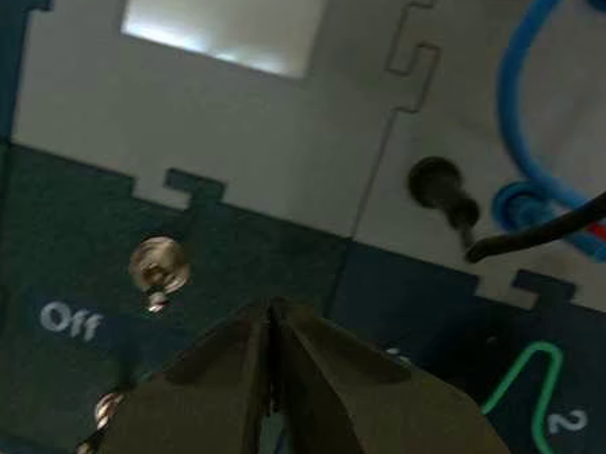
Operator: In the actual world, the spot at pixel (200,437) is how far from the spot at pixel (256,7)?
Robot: Taking depth into account, the spot at pixel (200,437) and the spot at pixel (256,7) are 10.3 cm apart.
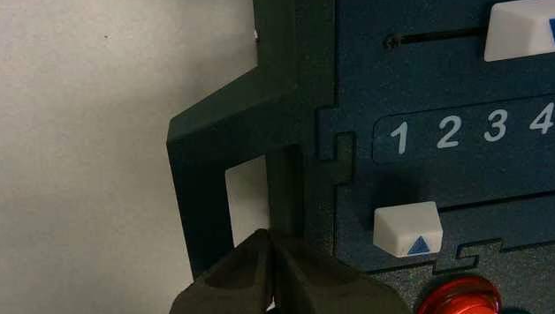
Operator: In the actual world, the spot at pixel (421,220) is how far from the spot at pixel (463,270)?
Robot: Taking depth into account, the spot at pixel (421,220) and the spot at pixel (463,270) are 4.2 cm apart.
